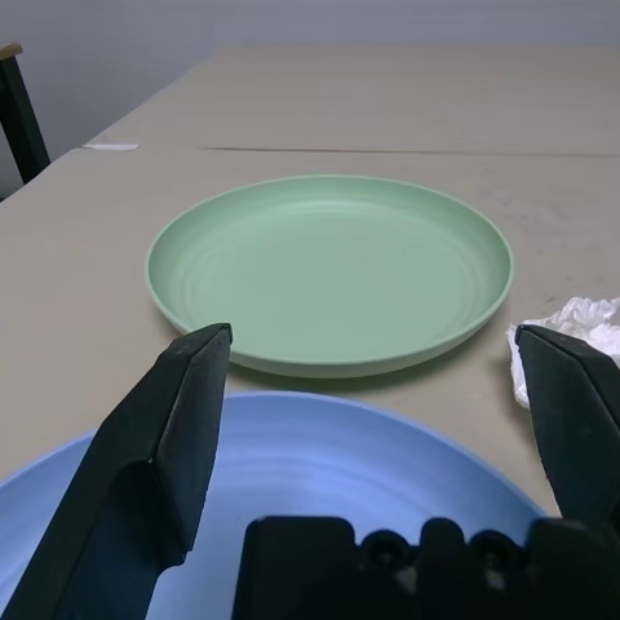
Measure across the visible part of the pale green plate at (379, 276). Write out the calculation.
Real span ≈ 18.8 cm
Endpoints: (147, 276), (512, 276)
Apparent span = 512 − 147 = 365 px
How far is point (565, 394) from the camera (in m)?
0.099
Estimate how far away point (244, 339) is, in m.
0.254
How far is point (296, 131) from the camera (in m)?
0.583
